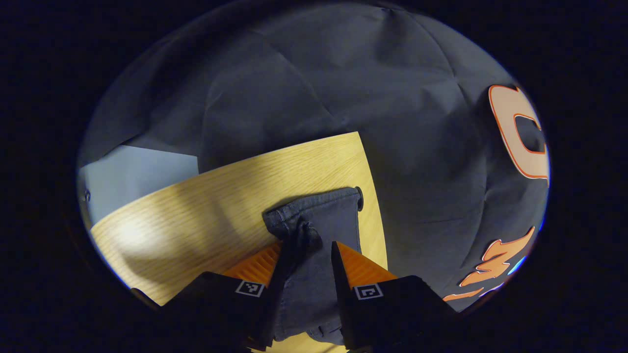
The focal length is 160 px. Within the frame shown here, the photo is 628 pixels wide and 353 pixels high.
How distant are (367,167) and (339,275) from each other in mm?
420

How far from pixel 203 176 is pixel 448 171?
0.499 metres

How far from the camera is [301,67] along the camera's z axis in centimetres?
33.6

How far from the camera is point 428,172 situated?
1.169 feet

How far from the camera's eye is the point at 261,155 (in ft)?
0.511

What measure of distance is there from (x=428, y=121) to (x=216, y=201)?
1.576 ft

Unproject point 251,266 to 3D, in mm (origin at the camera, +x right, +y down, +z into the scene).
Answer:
(-44, 71, 90)

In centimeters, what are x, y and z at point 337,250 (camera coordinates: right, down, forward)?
(2.1, 7.2, 12.5)

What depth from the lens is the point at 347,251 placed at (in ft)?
0.394

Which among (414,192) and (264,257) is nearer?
(264,257)

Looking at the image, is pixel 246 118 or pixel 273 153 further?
pixel 246 118

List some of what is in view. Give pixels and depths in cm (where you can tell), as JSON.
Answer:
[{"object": "black booth cloth", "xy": [343, 88], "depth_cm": 37.4}, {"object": "light wooden table", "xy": [196, 220], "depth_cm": 8.8}, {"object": "pale grey panel", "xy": [137, 176]}]

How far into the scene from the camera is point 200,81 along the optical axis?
290 millimetres

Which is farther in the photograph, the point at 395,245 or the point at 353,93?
the point at 395,245

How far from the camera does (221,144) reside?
0.497 metres

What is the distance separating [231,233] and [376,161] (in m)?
0.456

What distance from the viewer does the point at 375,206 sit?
466 millimetres

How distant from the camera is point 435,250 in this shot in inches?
14.56
